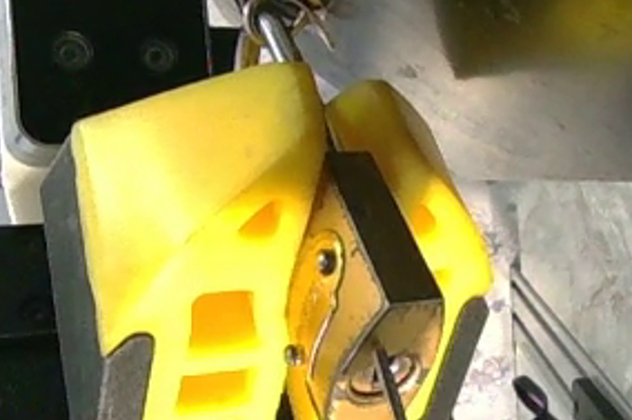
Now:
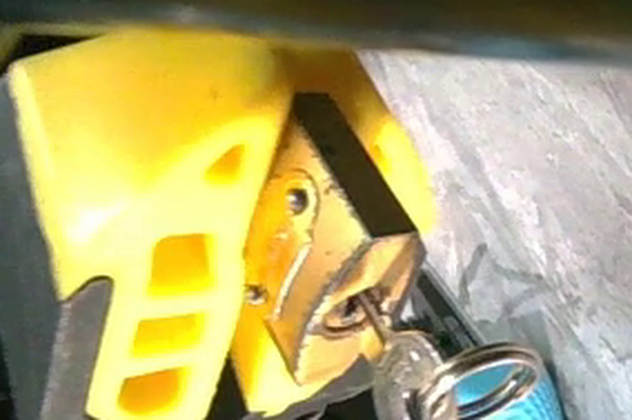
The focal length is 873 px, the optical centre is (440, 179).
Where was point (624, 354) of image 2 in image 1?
out of view
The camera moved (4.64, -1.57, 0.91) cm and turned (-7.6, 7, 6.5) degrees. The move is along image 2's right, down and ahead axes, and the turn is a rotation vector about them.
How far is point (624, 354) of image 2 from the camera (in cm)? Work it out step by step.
In image 1: out of view, so can't triangulate
Depth by eye ≈ 27.3 cm
